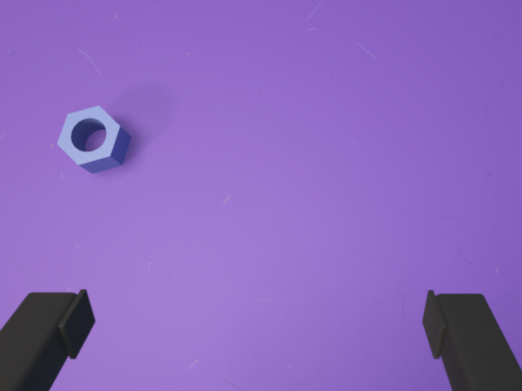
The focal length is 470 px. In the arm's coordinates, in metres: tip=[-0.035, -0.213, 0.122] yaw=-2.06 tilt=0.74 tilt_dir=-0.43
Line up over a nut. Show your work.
Nut: at (81, 132)
Where the gripper would land if lowered vertically: (291, 312)
Gap right in the image ≈ -0.125 m
Gap up in the image ≈ 0.105 m
Image right, in the arm's axes = (cos(yaw), sin(yaw)) = (cos(-2.06), sin(-2.06)) = (-0.470, -0.883)
Image up, in the arm's axes = (-sin(yaw), cos(yaw)) = (0.883, -0.470)
Move = gap right * image right + gap up * image up = -0.125 * (-0.470, -0.883) + 0.105 * (0.883, -0.470) = (0.151, 0.061) m
Goal = tip + move = (-0.035, -0.213) + (0.151, 0.061) = (0.116, -0.152) m
Length of the move = sqrt(0.151^2 + 0.061^2) = 0.163 m
Lined up to begin with (within 0.02 m)? 0.163 >= 0.02, so no
